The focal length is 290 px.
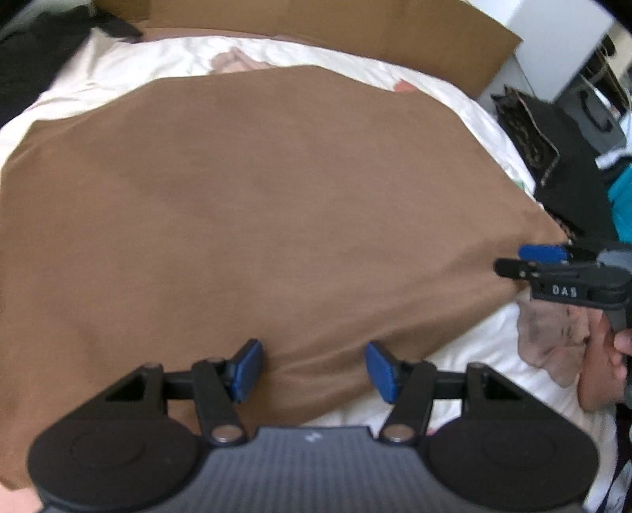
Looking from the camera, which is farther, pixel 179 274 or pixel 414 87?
pixel 414 87

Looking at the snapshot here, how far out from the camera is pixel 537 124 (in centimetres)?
36.6

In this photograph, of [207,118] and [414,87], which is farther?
[414,87]

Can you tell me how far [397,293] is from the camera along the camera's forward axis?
0.604 ft

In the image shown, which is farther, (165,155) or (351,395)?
(165,155)

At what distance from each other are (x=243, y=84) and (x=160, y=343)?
0.835 feet

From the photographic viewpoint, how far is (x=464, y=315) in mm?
190

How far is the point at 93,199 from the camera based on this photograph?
0.157 metres

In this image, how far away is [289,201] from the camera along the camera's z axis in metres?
0.200

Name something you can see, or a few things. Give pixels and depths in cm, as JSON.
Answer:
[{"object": "large plain brown cloth garment", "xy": [257, 205], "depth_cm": 19.1}]

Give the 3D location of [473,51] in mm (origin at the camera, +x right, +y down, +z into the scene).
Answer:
(296, -393, 364)

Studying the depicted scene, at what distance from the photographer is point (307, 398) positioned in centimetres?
14.2

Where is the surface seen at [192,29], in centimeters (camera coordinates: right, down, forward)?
(-21.6, -42.8, 36.4)

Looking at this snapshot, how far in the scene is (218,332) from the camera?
145 millimetres

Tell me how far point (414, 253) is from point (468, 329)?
0.073 metres

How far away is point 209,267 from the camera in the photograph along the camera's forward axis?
16.0 centimetres

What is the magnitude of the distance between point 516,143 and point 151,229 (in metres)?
0.623

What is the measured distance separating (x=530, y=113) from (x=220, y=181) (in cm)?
57.1
